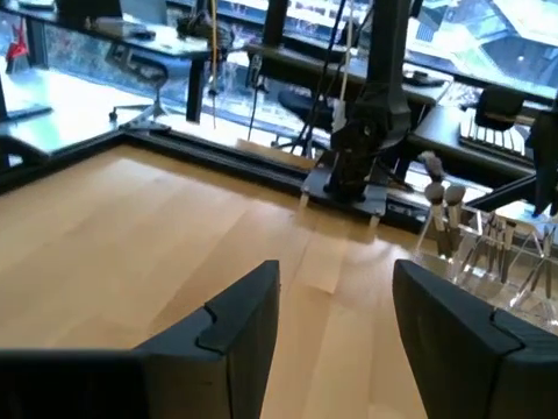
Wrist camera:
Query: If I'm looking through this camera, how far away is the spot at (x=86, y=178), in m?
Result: It's about 0.510 m away.
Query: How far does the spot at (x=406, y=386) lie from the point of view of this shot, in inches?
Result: It's 12.1 in away.
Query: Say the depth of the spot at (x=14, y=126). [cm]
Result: 262.6 cm from the camera.
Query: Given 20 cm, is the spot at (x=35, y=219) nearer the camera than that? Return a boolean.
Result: false
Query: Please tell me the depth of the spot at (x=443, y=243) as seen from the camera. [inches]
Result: Its depth is about 17.7 in.
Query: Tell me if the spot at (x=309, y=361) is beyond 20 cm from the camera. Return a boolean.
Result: true
